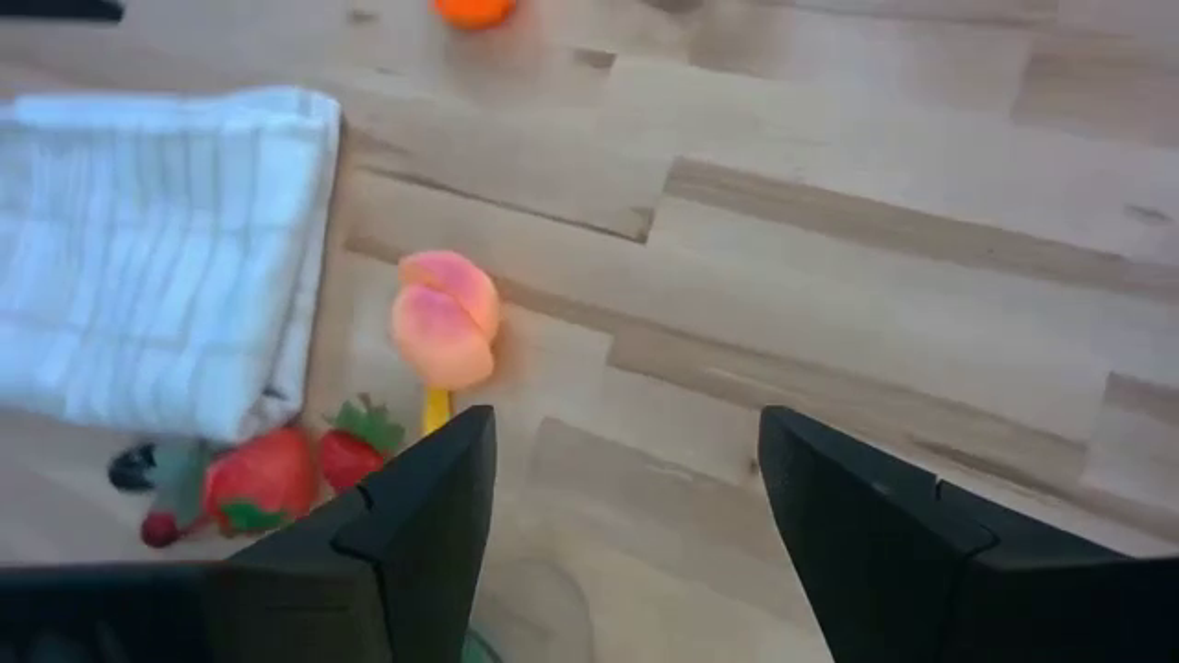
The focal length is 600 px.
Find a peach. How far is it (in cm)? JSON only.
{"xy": [444, 315], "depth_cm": 24.9}
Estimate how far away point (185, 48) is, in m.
0.366
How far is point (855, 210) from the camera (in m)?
0.252
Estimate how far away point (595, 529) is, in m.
0.261
